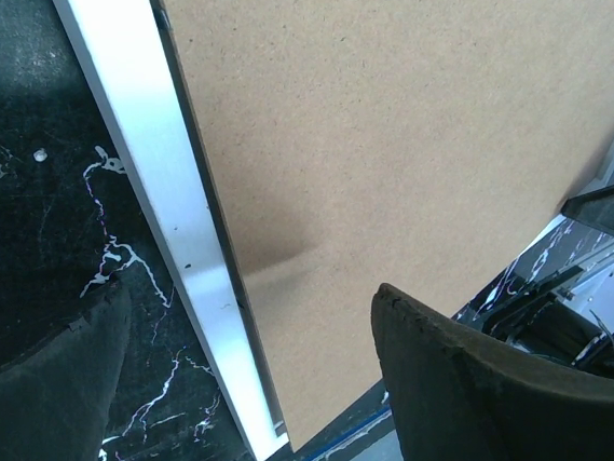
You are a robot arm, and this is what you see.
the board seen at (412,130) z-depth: 175 millimeters
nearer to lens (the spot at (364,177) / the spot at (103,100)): the spot at (103,100)
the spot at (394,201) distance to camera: 194 millimeters
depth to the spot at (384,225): 199 millimeters
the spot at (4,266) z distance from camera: 113 millimeters
